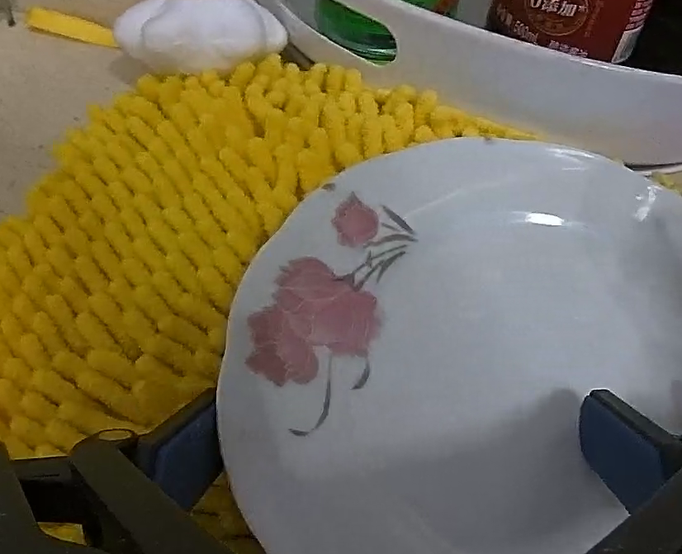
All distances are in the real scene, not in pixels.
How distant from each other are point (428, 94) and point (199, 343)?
11.9 cm

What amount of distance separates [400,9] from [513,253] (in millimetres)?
94

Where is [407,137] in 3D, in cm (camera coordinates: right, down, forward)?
(2.3, -5.0, 21.5)

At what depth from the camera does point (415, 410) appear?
0.15m

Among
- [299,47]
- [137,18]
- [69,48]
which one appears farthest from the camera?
[69,48]

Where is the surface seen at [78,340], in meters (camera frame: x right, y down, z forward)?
(-0.079, 0.019, 0.172)

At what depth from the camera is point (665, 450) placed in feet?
0.34

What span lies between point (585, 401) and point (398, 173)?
86 mm

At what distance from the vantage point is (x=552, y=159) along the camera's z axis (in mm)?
191

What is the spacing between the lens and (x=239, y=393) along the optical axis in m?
0.14

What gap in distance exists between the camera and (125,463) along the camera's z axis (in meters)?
0.09

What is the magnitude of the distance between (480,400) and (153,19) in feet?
0.60

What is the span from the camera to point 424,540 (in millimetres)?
130

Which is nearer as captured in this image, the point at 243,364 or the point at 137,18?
the point at 243,364

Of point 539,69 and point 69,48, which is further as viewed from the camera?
point 69,48

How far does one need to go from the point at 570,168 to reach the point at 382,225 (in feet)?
0.22

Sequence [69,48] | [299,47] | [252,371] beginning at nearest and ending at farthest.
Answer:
[252,371] → [299,47] → [69,48]

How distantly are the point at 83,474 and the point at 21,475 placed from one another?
13 millimetres

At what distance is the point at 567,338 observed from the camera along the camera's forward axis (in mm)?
168

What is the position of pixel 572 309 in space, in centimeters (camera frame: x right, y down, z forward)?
(6.8, 1.0, 17.3)

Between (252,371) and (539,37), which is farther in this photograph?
(539,37)

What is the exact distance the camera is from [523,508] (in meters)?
0.14

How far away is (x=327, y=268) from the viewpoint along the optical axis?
0.544ft
